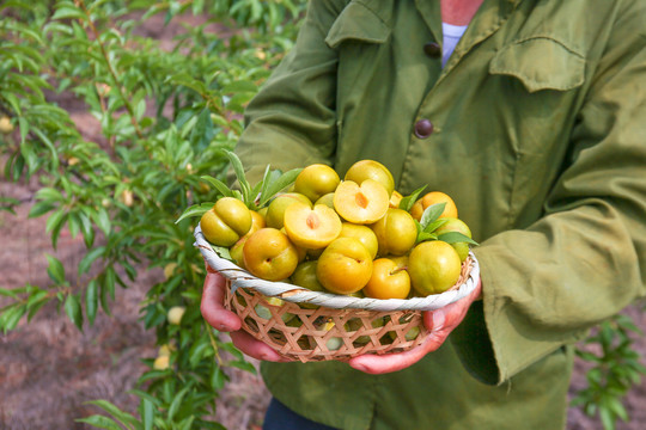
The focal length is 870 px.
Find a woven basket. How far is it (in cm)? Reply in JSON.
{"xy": [329, 313], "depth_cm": 84.5}
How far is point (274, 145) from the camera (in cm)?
110.0
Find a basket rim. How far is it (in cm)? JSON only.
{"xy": [330, 299], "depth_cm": 81.1}
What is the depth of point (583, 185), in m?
0.925
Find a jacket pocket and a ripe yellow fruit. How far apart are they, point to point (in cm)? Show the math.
Jacket pocket: pixel (540, 65), depth ~ 93.9 cm
Ripe yellow fruit: pixel (433, 266), depth ~ 86.0 cm
Gap across the image ~ 24.8 cm
Depth gap = 93.9 - 86.0 = 7.9 cm
Total distance = sqrt(gap across the image**2 + depth gap**2) = sqrt(24.8**2 + 7.9**2) = 26.0 cm
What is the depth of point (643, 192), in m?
0.901
